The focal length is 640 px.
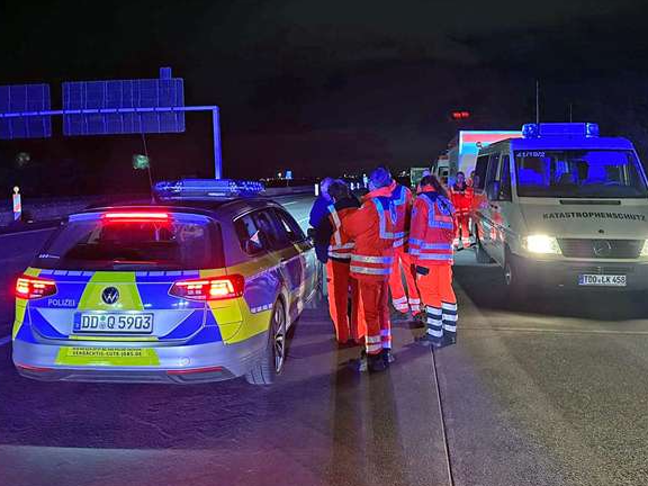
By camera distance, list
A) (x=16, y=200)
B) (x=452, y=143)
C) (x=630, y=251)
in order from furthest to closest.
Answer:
(x=16, y=200) > (x=452, y=143) > (x=630, y=251)

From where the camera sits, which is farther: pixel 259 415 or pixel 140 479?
pixel 259 415

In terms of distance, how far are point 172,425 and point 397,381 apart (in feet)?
6.13

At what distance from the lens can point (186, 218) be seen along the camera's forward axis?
461 cm

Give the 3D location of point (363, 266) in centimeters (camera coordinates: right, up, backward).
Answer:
(35, -20, -551)

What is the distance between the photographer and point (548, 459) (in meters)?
3.79

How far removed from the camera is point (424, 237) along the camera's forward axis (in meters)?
6.33

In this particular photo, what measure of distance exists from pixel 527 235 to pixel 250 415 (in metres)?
4.85

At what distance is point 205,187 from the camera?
7.72 m

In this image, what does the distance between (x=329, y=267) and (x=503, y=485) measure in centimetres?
329

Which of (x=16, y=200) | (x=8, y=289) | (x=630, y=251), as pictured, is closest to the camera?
(x=630, y=251)

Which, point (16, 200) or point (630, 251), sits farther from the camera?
point (16, 200)

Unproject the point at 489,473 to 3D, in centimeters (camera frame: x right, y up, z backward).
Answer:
(95, -132, -363)

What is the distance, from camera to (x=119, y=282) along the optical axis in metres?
4.35

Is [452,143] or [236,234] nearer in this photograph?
[236,234]

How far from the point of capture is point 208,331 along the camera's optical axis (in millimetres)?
4400

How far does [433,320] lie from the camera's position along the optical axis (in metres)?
6.27

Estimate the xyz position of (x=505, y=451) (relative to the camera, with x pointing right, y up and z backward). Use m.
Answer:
(1.12, -1.29, -3.90)

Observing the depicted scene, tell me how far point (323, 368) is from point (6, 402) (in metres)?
2.54

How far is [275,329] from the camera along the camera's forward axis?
524 cm

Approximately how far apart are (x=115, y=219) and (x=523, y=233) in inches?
211

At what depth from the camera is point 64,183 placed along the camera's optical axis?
7010cm

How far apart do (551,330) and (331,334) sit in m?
2.46
